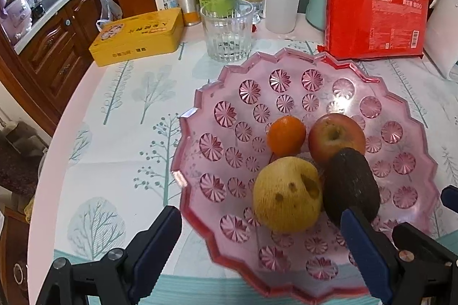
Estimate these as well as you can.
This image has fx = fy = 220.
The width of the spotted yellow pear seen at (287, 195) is 2.5 in.
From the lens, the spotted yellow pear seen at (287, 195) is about 6.6 in away.
